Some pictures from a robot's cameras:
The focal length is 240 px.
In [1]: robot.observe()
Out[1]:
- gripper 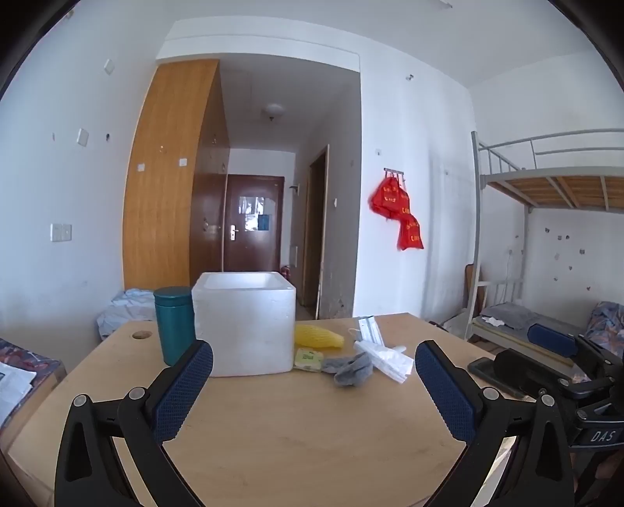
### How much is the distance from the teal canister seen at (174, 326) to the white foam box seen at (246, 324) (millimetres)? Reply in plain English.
It comes to 140 millimetres.

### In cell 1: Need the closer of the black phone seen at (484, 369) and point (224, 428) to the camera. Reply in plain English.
Point (224, 428) sits closer.

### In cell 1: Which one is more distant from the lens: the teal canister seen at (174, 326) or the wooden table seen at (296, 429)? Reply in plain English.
I'd go with the teal canister.

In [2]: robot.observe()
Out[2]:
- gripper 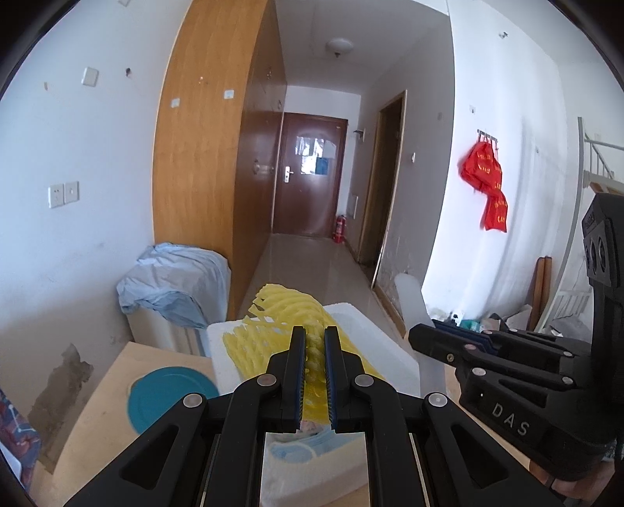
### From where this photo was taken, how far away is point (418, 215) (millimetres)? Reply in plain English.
Depth: 1601 millimetres.

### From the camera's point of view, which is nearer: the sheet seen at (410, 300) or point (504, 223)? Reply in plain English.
The sheet seen at (410, 300) is nearer the lens.

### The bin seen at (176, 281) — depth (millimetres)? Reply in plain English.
The bin seen at (176, 281) sits about 1054 millimetres away.

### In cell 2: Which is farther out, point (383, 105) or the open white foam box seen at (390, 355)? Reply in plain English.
That's point (383, 105).

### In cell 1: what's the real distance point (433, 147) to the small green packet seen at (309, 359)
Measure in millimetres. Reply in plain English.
Around 2291 millimetres, point to point.

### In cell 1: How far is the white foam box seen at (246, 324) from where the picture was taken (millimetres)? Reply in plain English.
373 millimetres or so.

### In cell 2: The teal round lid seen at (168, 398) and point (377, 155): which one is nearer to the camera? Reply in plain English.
The teal round lid seen at (168, 398) is in front.

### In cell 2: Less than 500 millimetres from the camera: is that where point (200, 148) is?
Nope.

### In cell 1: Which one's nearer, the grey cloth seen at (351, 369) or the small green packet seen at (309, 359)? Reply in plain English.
That's the grey cloth.

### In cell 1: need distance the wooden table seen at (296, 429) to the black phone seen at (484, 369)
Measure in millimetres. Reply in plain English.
Estimated: 378 millimetres.

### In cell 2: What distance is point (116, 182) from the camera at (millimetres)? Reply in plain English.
Estimated at 853 millimetres.

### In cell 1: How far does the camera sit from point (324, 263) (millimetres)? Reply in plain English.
The depth is 2526 millimetres.

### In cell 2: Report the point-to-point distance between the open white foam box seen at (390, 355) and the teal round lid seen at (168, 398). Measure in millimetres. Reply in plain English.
Looks like 211 millimetres.

